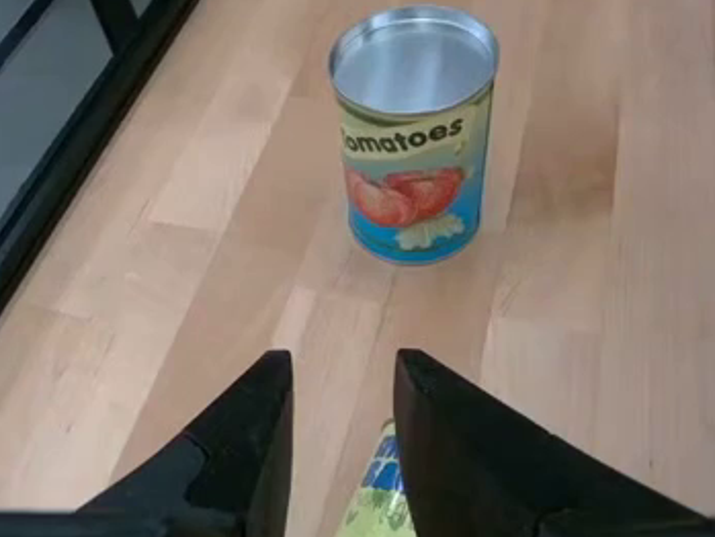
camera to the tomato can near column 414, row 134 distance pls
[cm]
about 25.9 centimeters

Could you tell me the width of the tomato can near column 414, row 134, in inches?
about 2.5 inches

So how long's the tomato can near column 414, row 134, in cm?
about 11.5 centimeters

